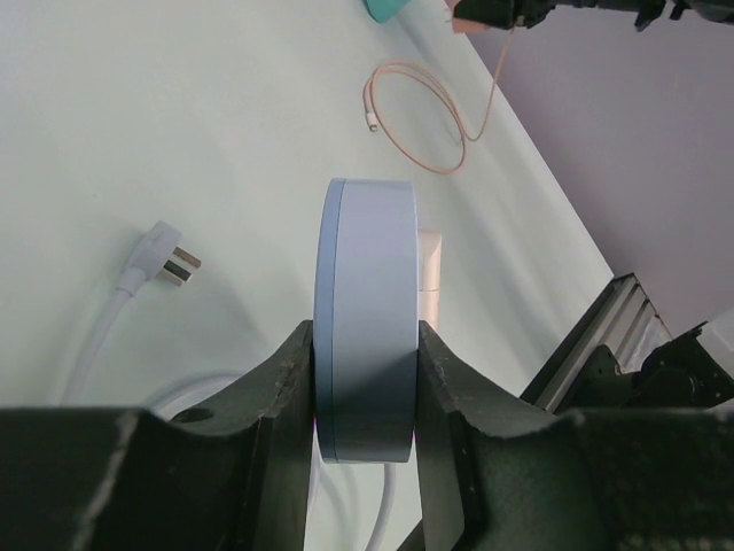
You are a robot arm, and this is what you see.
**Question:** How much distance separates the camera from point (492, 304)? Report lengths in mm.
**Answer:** 479 millimeters

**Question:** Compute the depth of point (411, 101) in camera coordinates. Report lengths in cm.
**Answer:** 53.5 centimeters

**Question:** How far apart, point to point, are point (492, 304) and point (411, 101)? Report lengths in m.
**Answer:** 0.260 meters

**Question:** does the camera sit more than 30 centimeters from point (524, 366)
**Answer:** yes

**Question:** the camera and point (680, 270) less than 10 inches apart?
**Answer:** no

